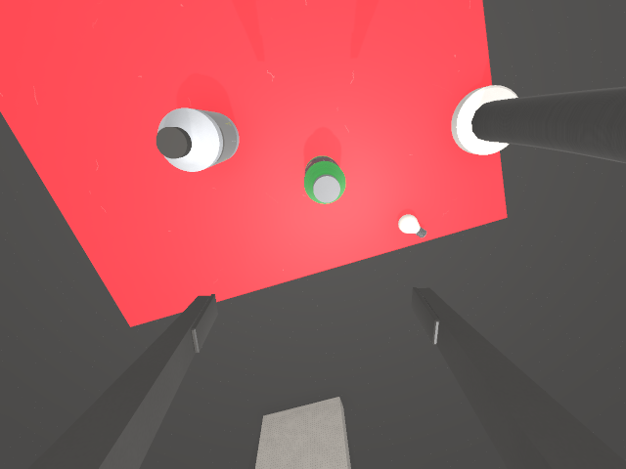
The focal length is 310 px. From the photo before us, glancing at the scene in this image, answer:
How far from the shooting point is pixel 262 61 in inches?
16.36

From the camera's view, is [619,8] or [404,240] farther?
[619,8]

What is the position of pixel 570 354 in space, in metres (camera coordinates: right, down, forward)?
(1.404, 0.653, 1.704)

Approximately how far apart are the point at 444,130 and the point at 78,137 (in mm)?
521

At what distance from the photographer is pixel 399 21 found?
403 millimetres

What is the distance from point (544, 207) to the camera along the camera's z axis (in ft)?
4.689

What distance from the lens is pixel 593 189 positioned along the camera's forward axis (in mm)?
1404

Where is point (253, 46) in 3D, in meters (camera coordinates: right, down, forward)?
(-0.078, -0.247, 0.410)

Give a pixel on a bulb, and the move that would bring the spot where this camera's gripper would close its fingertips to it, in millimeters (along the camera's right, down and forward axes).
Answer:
(411, 226), offset (145, -41, 327)

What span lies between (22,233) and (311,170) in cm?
170.4

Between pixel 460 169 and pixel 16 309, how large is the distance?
208.0cm

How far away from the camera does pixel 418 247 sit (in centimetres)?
148.5

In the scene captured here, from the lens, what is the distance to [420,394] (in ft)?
5.844

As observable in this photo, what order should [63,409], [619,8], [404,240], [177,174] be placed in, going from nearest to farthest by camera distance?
[177,174] → [404,240] → [619,8] → [63,409]

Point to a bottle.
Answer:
(324, 180)

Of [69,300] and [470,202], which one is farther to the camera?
[69,300]

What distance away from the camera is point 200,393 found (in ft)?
5.762

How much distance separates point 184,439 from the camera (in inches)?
73.60

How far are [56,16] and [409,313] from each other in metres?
1.610
